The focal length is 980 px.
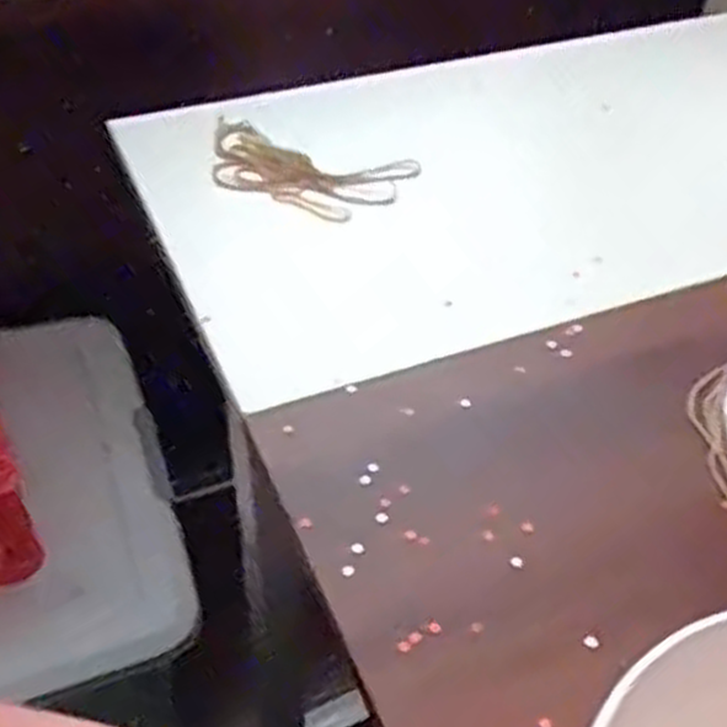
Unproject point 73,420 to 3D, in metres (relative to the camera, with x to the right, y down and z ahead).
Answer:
(-0.331, 0.067, 1.150)

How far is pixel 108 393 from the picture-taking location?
114.1 centimetres

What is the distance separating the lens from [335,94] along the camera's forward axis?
28.71 inches

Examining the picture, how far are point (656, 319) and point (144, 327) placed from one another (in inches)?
26.14

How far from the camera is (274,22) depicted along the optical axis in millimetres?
970

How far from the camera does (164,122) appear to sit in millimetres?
698

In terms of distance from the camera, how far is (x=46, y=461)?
1175 mm

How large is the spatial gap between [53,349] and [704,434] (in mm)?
777

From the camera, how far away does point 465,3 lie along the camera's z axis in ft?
3.432

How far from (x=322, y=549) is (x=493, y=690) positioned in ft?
0.338

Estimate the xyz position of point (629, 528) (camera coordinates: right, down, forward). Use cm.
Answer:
(13.2, 8.2, 47.4)

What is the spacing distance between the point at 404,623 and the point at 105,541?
858mm

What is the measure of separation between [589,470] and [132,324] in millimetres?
707

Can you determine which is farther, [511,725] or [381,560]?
[381,560]

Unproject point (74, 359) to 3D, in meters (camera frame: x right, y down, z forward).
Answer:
(-0.315, -0.002, 1.104)

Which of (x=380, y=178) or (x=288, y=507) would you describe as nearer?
(x=288, y=507)

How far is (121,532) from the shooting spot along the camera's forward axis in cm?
122.2

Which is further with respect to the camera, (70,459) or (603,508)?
(70,459)

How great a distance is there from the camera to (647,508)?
48.4 centimetres

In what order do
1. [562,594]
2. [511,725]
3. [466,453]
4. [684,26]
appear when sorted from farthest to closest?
[684,26] → [466,453] → [562,594] → [511,725]

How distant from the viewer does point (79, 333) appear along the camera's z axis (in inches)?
42.88

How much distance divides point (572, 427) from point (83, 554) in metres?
0.860

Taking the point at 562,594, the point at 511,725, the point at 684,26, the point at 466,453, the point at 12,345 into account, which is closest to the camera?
the point at 511,725
